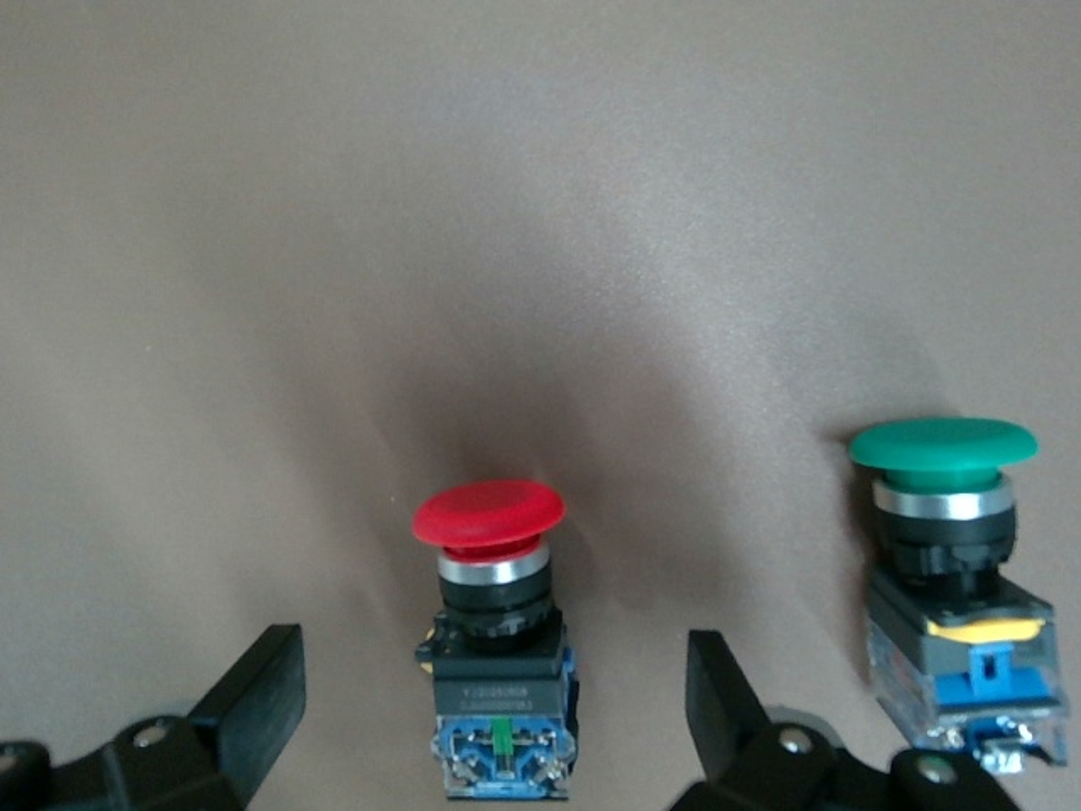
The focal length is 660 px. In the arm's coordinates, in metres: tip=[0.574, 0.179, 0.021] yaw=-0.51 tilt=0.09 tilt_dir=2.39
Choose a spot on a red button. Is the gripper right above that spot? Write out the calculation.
Red button: at (490, 632)
Going straight down, the gripper lands at: (501, 646)
Gap right in the picture: about -0.002 m
Gap up in the picture: about 0.005 m
Picture right, in the arm's axes = (cos(yaw), sin(yaw)) = (cos(-0.51), sin(-0.51)) = (0.873, -0.488)
Picture up, in the arm's axes = (-sin(yaw), cos(yaw)) = (0.488, 0.873)
Move = gap right * picture right + gap up * picture up = -0.002 * (0.873, -0.488) + 0.005 * (0.488, 0.873) = (0.001, 0.005) m
Goal = tip + move = (0.574, 0.179) + (0.001, 0.005) = (0.575, 0.184) m
Length of the move = sqrt(0.001^2 + 0.005^2) = 0.005 m
Lined up (within 0.02 m)? 0.005 < 0.02, so yes
